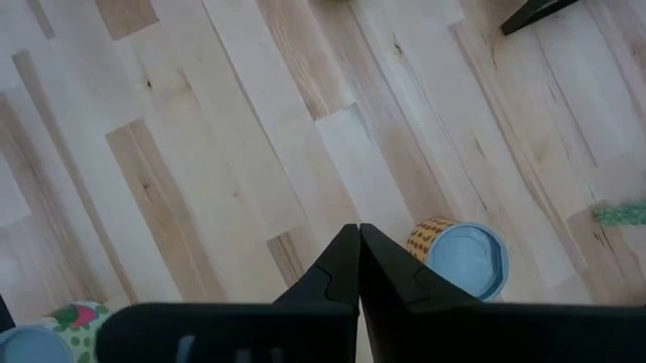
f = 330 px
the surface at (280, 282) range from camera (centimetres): 30.1
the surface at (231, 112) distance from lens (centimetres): 30.2
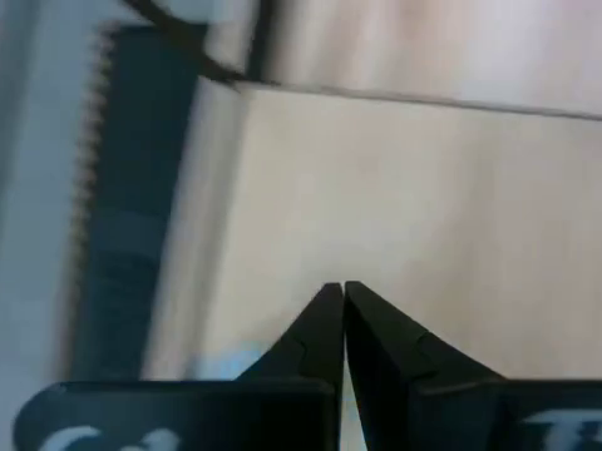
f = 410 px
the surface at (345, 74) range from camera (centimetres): 26.1
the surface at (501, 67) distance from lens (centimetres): 23.4
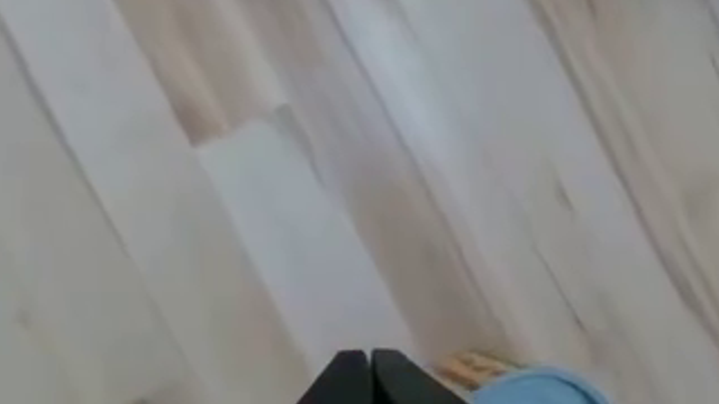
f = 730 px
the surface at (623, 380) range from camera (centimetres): 31.8
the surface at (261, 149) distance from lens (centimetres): 30.4
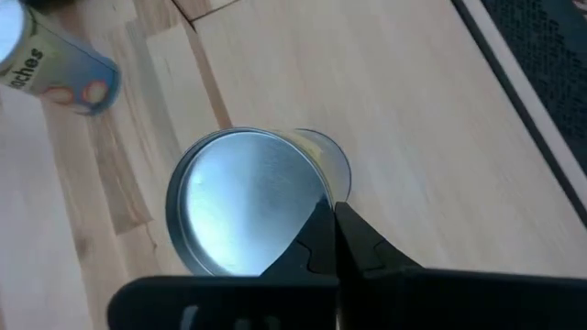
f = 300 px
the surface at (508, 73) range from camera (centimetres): 21.2
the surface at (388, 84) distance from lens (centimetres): 21.9
